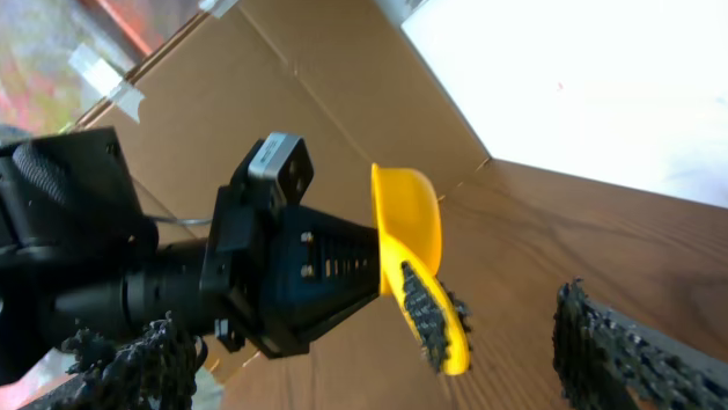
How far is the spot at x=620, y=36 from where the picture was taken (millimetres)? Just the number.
345

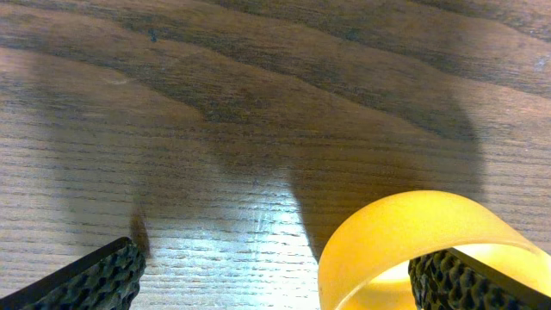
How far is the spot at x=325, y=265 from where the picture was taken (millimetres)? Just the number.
92

